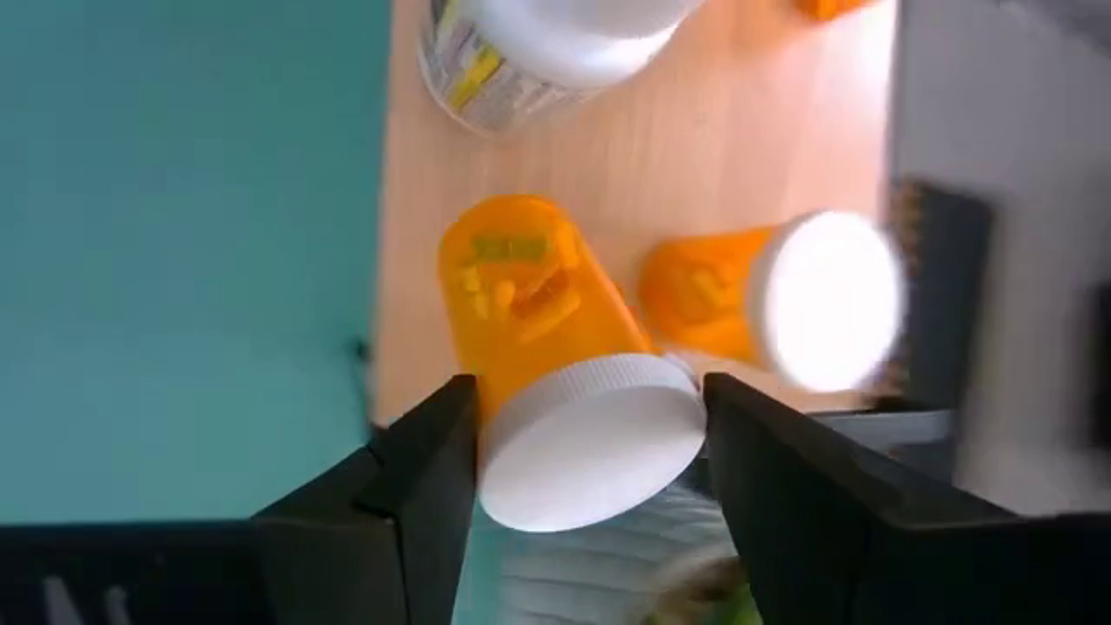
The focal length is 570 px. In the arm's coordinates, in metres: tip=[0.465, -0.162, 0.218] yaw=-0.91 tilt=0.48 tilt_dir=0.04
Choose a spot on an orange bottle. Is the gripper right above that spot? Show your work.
Orange bottle: pixel (592, 434)
Spot straight below the gripper: (607, 408)
Offset right in the picture ≈ -0.008 m
Offset up in the picture ≈ -0.002 m
Picture right, in the arm's axes = (cos(yaw), sin(yaw)) = (cos(-0.91), sin(-0.91)) = (0.614, -0.790)
Picture up, in the arm's axes = (-sin(yaw), cos(yaw)) = (0.790, 0.614)
Move = offset right · picture right + offset up · picture up = -0.008 · (0.614, -0.790) + (-0.002) · (0.790, 0.614) = (-0.006, 0.005) m
New position = tip + move = (0.465, -0.162) + (-0.006, 0.005) = (0.459, -0.157) m
Length of the move = √((-0.006)² + 0.005²) = 0.008 m
Lined up (within 0.02 m)? 0.008 < 0.02, so yes
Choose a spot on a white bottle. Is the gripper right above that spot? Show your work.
White bottle: pixel (518, 54)
Spot straight below the gripper: (607, 408)
Offset right in the picture ≈ -0.017 m
Offset up in the picture ≈ 0.070 m
Picture right, in the arm's axes = (cos(yaw), sin(yaw)) = (cos(-0.91), sin(-0.91)) = (0.614, -0.790)
Picture up, in the arm's axes = (-sin(yaw), cos(yaw)) = (0.790, 0.614)
Move = offset right · picture right + offset up · picture up = -0.017 · (0.614, -0.790) + 0.070 · (0.790, 0.614) = (0.045, 0.056) m
New position = tip + move = (0.465, -0.162) + (0.045, 0.056) = (0.510, -0.106) m
Length of the move = √(0.045² + 0.056²) = 0.072 m
Lined up (within 0.02 m)? 0.072 ≥ 0.02, so no
